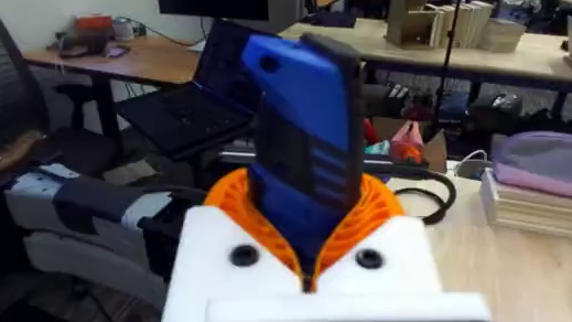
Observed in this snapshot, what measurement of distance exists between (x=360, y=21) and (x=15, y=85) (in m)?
1.90

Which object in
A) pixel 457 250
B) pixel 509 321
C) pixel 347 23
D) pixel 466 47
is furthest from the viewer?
pixel 347 23

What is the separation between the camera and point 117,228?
15.25 inches

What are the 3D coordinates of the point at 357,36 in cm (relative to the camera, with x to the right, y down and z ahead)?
(39.3, -68.1, 217.0)

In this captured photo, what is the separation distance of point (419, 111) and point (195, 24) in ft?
5.20

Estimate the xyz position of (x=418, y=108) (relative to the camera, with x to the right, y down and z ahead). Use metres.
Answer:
(0.743, -0.295, 2.231)

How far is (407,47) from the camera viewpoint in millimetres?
2030

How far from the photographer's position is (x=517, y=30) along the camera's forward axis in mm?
2011

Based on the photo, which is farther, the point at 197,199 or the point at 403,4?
the point at 403,4

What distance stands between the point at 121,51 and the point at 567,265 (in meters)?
1.83

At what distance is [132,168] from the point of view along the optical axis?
237.1 cm

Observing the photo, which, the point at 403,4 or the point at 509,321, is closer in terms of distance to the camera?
the point at 509,321

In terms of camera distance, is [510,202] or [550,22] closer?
[510,202]

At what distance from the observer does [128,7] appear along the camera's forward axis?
7.364ft

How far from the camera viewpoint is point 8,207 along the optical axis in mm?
439

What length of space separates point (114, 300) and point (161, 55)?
1050mm

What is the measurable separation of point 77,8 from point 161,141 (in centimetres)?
155.6

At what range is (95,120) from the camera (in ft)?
7.82

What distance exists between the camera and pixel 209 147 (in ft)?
2.86

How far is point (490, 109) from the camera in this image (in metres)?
2.25

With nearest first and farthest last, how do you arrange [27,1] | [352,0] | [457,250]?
1. [457,250]
2. [27,1]
3. [352,0]

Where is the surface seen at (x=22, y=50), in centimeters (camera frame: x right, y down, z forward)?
(-120.0, -50.7, 185.2)

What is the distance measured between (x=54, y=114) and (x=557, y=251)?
215.1cm
